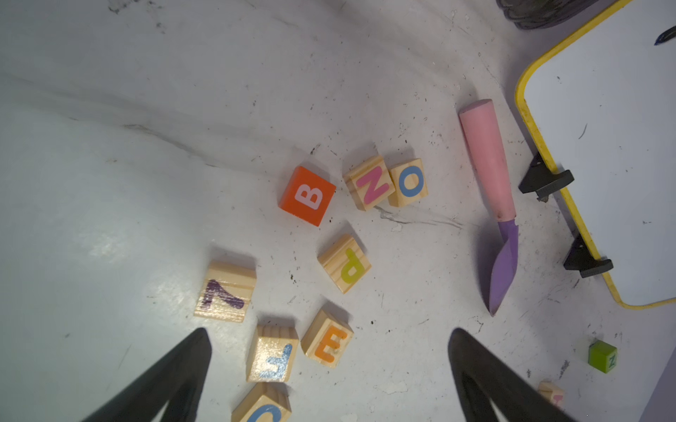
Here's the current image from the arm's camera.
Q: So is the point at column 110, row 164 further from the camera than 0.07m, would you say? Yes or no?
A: yes
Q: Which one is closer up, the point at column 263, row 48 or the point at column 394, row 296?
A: the point at column 263, row 48
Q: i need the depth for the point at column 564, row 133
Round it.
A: about 0.22m
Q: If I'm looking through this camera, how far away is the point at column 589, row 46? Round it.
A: about 0.19m
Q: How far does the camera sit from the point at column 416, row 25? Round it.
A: about 0.19m
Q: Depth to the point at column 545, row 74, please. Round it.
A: about 0.20m
